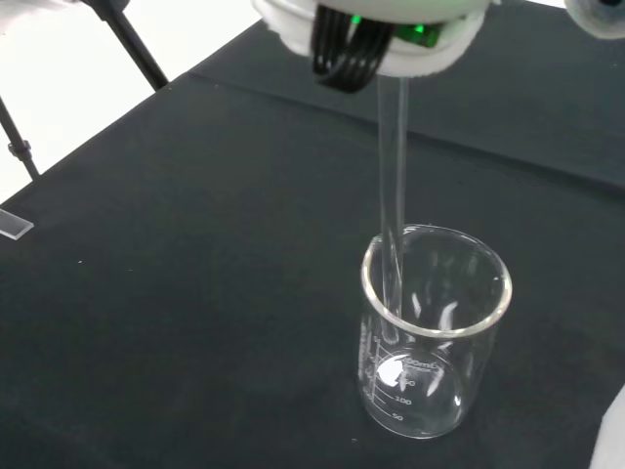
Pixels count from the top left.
| the surface at (280, 248) distance from the surface at (52, 249) | 16.1 centimetres. |
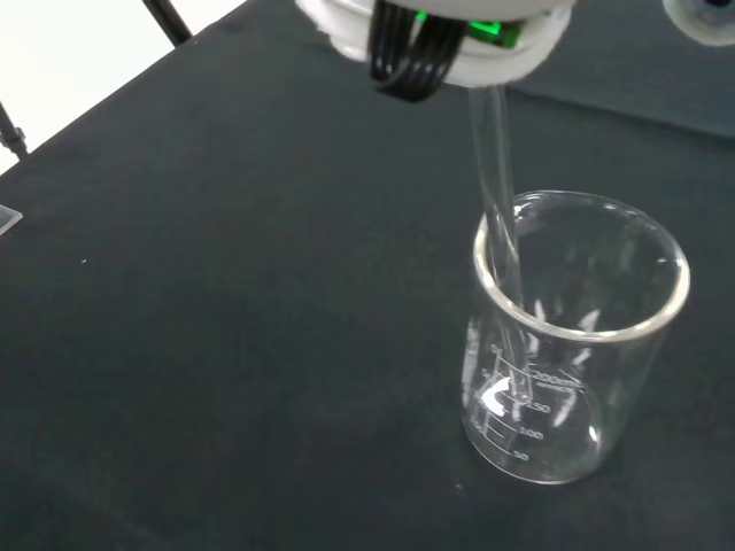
| the surface at (600, 436) distance from the surface at (231, 85) | 34.7 centimetres. |
